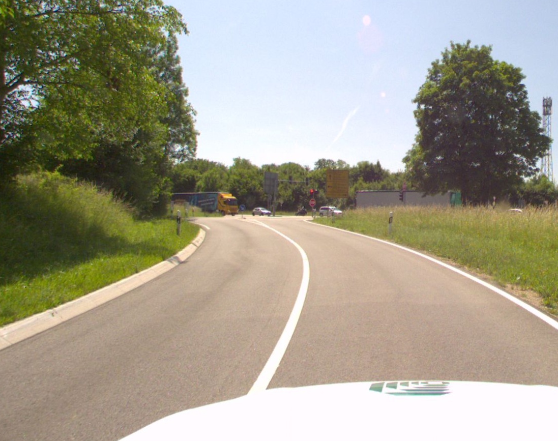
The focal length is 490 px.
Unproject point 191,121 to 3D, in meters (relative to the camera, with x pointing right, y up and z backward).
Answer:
(-7.34, 8.93, -47.89)

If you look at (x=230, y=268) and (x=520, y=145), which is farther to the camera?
(x=520, y=145)

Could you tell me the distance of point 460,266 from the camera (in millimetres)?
10279

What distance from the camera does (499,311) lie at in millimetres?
5964

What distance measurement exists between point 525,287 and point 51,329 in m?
6.97

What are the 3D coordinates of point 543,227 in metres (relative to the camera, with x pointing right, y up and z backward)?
(7.90, -0.24, -13.41)

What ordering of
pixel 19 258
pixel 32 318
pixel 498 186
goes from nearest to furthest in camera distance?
pixel 32 318
pixel 19 258
pixel 498 186

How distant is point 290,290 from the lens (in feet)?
28.0

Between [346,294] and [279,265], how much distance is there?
421cm

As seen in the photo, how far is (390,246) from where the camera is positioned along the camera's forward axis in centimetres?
1510

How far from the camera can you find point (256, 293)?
28.1ft

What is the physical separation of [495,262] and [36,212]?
1309 cm

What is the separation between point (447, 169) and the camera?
34856 millimetres

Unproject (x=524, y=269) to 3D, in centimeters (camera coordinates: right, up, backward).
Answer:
(479, -97, -887)

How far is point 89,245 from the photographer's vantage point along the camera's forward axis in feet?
51.6

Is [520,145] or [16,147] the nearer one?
[16,147]

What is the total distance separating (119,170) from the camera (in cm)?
3142

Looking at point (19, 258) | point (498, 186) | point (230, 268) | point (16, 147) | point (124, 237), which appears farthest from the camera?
point (498, 186)

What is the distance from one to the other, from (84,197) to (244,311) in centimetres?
1582

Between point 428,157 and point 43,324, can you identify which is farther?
point 428,157

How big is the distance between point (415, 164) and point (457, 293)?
101 ft

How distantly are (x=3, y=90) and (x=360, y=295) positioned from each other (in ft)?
45.3

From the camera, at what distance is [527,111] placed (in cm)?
3759
